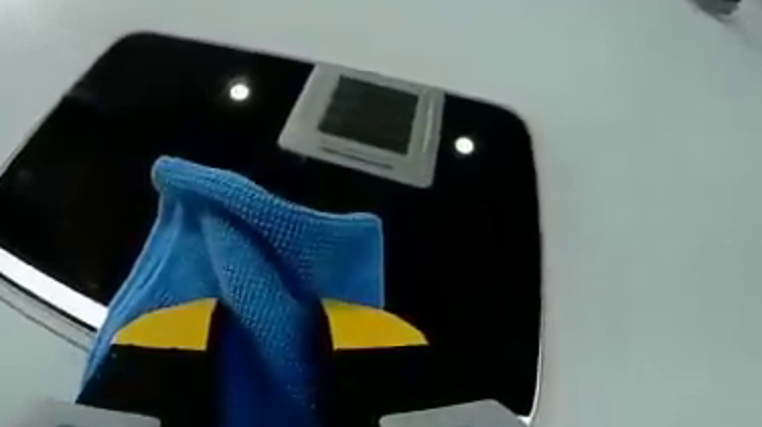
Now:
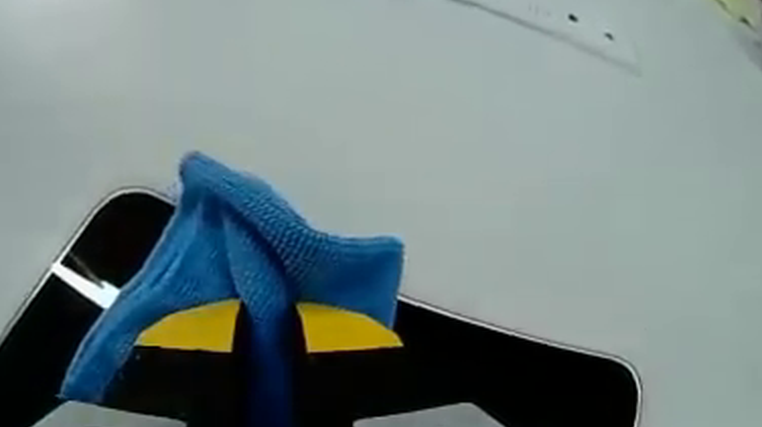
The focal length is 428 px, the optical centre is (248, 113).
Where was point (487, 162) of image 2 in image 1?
[382, 12]
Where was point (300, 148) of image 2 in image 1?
[251, 11]
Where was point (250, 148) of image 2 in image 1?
[217, 14]
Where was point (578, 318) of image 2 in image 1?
[469, 88]
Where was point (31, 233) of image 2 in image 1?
[69, 74]
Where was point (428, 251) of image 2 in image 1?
[343, 51]
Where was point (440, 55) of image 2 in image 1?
out of view
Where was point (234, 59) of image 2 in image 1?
out of view
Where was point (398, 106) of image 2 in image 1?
out of view
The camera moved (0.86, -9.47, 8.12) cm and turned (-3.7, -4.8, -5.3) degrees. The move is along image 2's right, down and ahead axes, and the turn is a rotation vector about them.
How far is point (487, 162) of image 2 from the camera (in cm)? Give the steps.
In image 1: (382, 12)
Lens distortion: too large to triangulate
Depth ≈ 16.7 cm
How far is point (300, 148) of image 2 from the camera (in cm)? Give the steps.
In image 1: (251, 11)
Lens distortion: small
Without the rotation = (251, 11) rotated by (3.7, 4.8, 5.3) degrees = (298, -17)
Shift in y = -17 - 148 = -165 px
Pixels from centre = -17 - 113 = -130 px
Depth = (focal length · move down - pixels from centre · move ahead) / shift = (428 · (-9.47) - (-130) · 8.12) / (-165) = (-4053.16 - (-1055.6)) / (-165) = -2997.56 / (-165) = 18.2 cm
